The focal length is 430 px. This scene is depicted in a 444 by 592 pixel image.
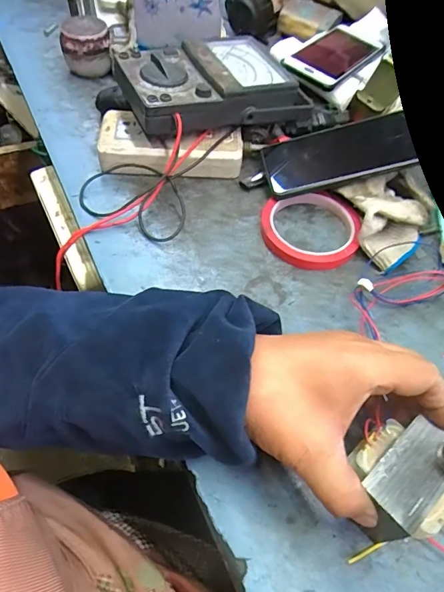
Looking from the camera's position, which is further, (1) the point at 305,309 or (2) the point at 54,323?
(1) the point at 305,309

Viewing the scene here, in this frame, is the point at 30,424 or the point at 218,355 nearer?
the point at 218,355

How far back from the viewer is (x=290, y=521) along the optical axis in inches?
11.23

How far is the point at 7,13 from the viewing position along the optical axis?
0.643m

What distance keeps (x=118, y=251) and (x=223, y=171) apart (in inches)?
5.70

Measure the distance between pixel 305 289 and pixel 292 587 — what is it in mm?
227

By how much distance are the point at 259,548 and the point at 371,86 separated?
0.512 m

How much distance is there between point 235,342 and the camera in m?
0.239

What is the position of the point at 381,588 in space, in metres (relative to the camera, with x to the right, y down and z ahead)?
(0.099, 0.182, 0.268)

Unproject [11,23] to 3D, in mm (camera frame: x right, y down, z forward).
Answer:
(-310, -401, 632)

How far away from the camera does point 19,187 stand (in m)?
0.644

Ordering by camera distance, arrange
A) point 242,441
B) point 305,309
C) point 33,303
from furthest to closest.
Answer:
point 305,309 → point 33,303 → point 242,441

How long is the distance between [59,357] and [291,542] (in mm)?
189

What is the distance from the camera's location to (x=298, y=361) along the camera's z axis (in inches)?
9.82

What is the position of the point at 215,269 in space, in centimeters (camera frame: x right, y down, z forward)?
(-0.6, -2.5, 40.0)

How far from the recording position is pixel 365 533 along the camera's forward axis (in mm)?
282

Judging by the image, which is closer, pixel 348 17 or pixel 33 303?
pixel 33 303

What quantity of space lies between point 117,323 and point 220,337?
0.220 feet

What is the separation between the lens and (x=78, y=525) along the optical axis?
0.317m

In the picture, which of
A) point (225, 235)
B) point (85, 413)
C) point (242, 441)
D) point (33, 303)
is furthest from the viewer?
point (225, 235)

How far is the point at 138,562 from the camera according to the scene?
318 millimetres

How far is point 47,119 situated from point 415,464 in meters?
0.519

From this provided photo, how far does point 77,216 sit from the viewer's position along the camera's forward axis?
1.396ft
